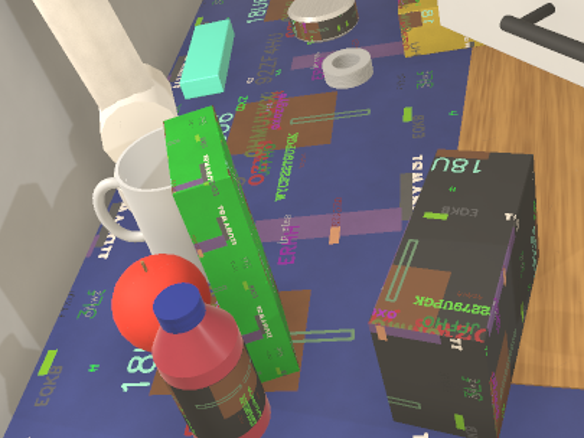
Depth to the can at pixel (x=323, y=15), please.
Approx. 90.4 cm.
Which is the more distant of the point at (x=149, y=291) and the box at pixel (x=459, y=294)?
The point at (x=149, y=291).
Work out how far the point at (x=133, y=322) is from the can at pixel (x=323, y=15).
Approx. 49.0 cm.
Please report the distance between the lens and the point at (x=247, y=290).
Approx. 50.6 cm.
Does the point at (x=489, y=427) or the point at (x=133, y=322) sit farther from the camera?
The point at (x=133, y=322).
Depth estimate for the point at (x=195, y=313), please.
Approx. 46.4 cm.
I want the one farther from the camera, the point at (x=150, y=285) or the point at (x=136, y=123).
The point at (x=136, y=123).
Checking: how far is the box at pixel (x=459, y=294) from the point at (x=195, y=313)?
Approx. 15.6 cm.
